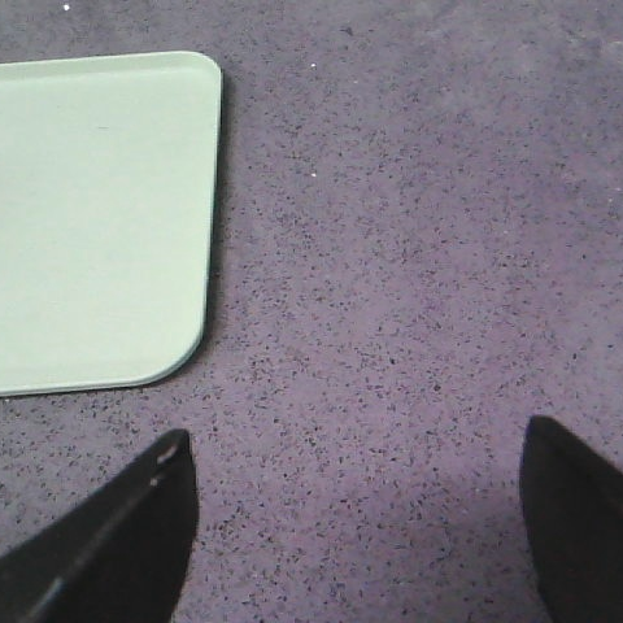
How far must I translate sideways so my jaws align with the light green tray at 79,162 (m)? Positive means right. -0.187
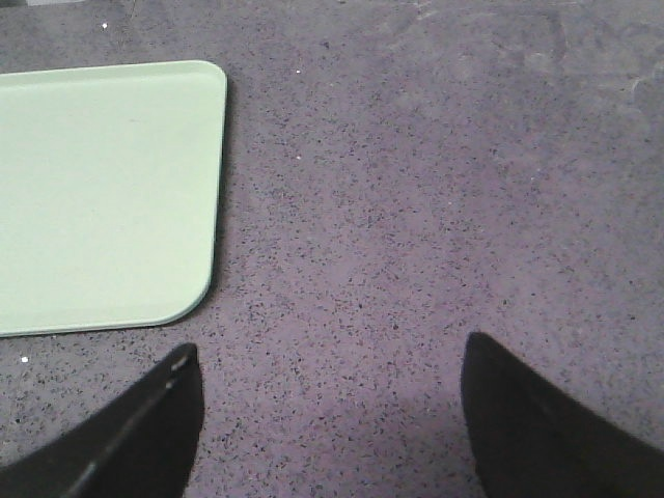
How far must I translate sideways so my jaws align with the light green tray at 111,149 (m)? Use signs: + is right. -0.188
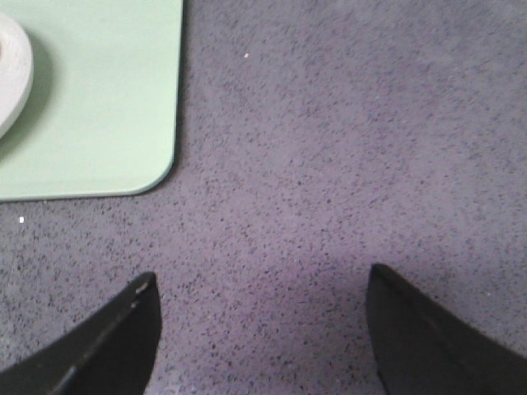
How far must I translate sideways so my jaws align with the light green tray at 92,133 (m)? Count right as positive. -0.148
